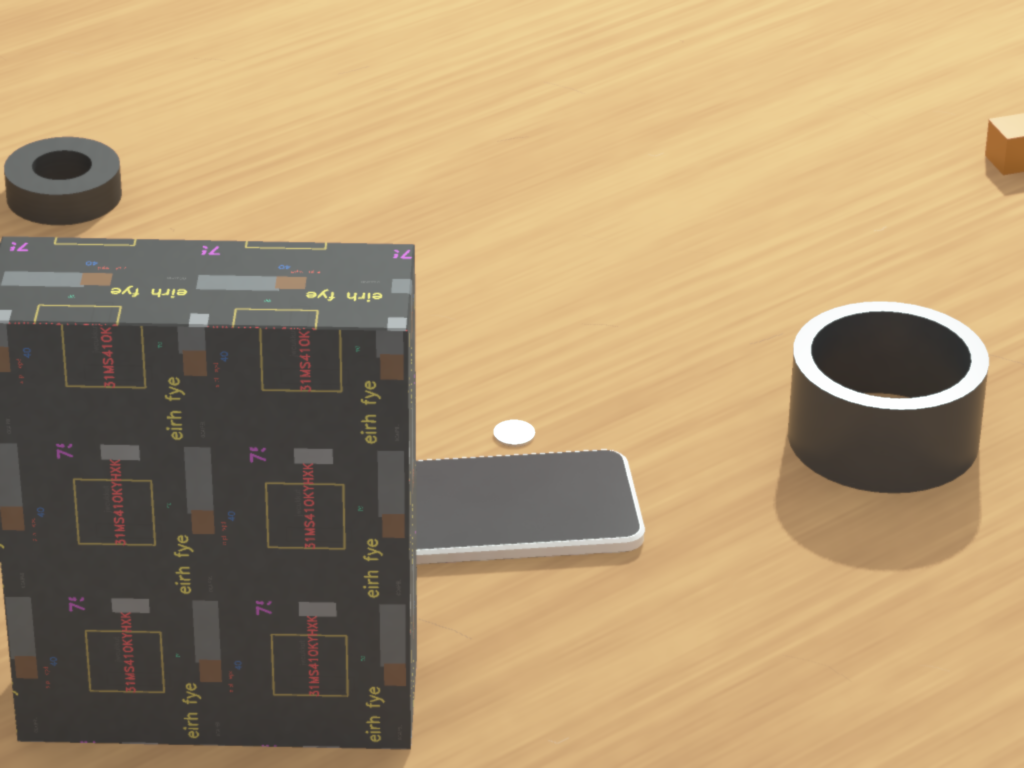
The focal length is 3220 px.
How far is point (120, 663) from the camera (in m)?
1.32
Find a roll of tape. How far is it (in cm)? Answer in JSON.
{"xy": [63, 180], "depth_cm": 169.9}
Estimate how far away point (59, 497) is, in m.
1.28
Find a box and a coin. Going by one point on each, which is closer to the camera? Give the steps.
Box: pixel (209, 491), depth ~ 127.5 cm
Coin: pixel (514, 433), depth ~ 153.9 cm
Depths: 127.5 < 153.9
Closer: box
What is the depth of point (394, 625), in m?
1.31
